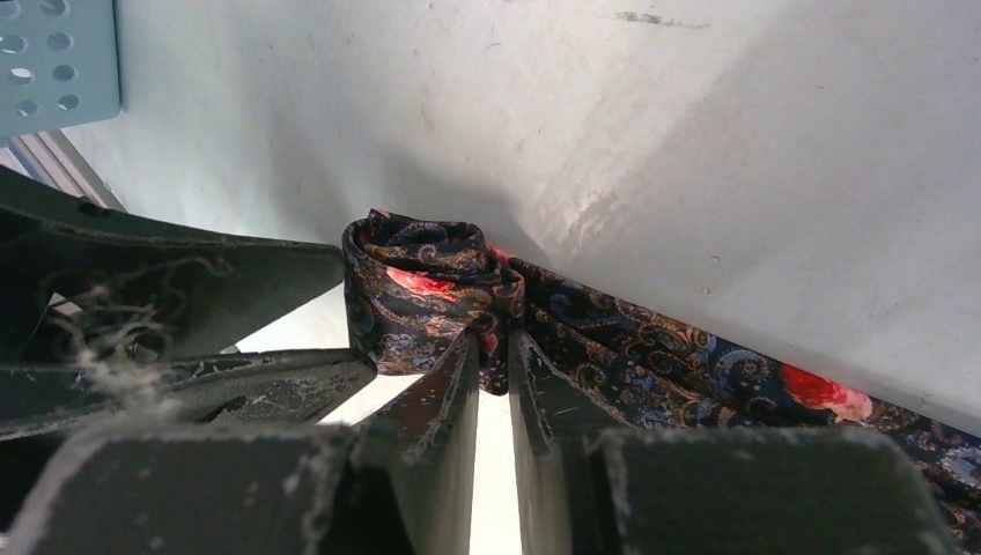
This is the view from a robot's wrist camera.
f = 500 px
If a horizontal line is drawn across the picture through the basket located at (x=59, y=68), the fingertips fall below it.
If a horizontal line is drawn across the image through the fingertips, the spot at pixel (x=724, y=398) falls below it.
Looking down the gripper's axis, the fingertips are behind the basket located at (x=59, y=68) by 12.3 centimeters.
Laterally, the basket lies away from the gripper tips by 18.6 centimeters left.
